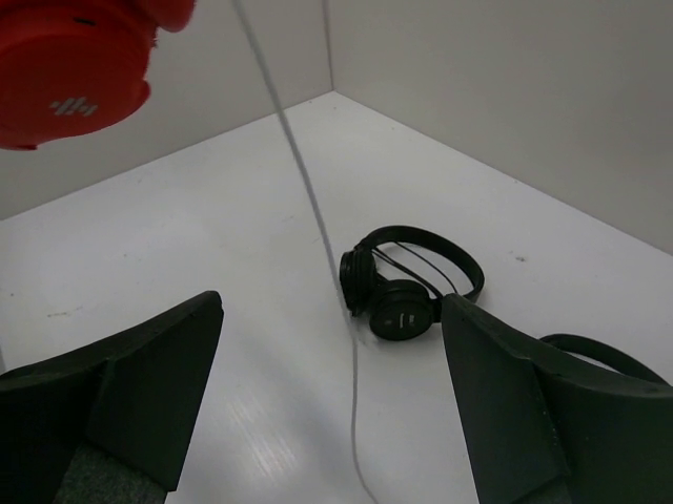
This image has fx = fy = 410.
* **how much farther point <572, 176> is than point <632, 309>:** 11 centimetres
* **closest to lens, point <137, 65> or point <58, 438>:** Point <58, 438>
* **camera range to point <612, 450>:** 6 centimetres
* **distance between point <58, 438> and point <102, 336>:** 47 centimetres
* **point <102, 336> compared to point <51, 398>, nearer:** Point <51, 398>
